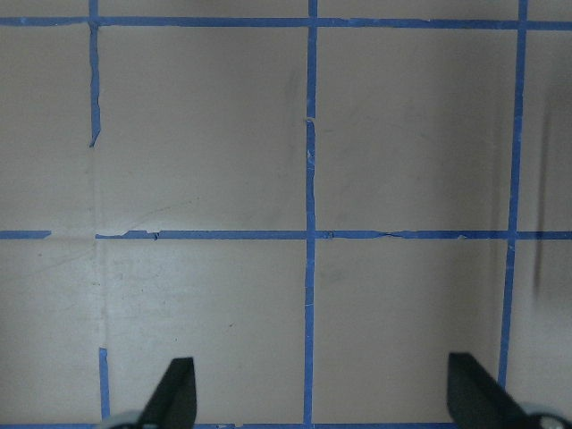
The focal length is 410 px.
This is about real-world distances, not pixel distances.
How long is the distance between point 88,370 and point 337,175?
0.379m

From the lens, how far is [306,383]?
50.3 centimetres

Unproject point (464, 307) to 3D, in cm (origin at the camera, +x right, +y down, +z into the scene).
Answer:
(20.8, 11.6, 49.7)

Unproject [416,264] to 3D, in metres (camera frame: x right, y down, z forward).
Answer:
(0.148, 0.062, 0.491)

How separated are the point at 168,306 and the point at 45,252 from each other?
0.156 metres

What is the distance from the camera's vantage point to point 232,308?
0.493 meters

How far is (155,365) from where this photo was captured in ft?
1.634

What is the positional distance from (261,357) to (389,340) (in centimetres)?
15.6

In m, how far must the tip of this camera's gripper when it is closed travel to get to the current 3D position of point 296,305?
0.338

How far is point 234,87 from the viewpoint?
1.534ft

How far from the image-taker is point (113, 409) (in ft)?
1.650

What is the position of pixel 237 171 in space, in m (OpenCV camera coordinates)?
(-0.062, -0.047, 0.477)

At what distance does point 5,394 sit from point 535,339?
2.134ft

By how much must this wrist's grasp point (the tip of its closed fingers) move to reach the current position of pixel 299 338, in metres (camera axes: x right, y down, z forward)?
(0.000, 0.093, 0.338)

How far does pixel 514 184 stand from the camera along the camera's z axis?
484 millimetres

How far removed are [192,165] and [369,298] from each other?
0.260 m

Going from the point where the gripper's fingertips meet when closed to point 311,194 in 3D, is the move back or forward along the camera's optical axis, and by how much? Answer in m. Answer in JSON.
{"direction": "forward", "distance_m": 0.321}

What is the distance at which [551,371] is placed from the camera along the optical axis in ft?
1.664

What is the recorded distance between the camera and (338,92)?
0.470 m

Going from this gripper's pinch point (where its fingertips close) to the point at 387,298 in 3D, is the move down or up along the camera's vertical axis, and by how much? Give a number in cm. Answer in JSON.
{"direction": "down", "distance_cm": 4.5}

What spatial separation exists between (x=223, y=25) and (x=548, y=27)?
36.8cm

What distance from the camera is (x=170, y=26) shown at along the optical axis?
0.460 meters

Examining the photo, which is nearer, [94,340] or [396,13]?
[396,13]
